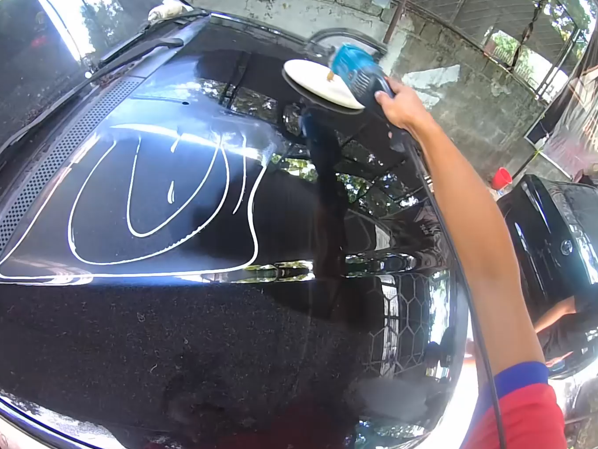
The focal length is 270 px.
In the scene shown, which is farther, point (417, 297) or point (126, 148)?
point (417, 297)

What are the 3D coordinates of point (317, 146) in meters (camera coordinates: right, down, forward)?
(0.046, -0.186, 0.629)

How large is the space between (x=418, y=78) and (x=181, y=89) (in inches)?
93.40

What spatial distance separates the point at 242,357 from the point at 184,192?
0.21 metres

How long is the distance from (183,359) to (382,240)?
4.727 feet

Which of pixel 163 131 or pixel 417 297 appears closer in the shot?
pixel 163 131

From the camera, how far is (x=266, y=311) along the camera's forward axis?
11.20 inches

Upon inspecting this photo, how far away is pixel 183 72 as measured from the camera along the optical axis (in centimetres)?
47.7

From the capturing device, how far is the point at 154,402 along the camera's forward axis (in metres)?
0.19

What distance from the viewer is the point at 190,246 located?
11.74 inches

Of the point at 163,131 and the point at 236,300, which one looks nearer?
the point at 236,300

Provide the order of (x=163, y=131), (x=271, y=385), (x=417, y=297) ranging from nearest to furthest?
1. (x=271, y=385)
2. (x=163, y=131)
3. (x=417, y=297)

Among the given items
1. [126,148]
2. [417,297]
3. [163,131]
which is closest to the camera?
[126,148]

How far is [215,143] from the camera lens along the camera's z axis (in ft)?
1.28

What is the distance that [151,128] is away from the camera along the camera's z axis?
360 mm

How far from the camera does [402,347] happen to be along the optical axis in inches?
29.76

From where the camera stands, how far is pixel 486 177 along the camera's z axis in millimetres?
2800

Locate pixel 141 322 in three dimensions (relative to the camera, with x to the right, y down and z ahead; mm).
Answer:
(-156, 98, 223)

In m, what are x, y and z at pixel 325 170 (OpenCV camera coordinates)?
(0.061, -0.122, 0.598)

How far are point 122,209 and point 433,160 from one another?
403 millimetres

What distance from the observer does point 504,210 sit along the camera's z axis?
1.51 meters

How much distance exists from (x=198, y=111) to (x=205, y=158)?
122 mm

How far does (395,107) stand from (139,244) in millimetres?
409
